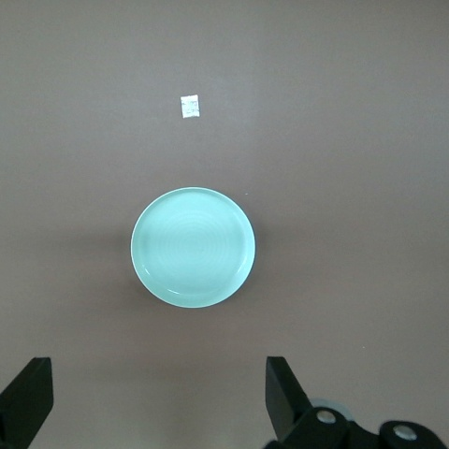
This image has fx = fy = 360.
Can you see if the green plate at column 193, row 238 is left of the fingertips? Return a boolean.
false
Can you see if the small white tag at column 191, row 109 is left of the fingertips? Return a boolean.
false
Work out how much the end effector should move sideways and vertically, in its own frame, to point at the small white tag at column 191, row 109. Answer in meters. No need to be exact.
0.02 m right and 0.20 m up
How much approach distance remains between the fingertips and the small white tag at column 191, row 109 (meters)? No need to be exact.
0.37 m
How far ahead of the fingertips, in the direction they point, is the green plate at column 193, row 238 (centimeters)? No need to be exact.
39 cm
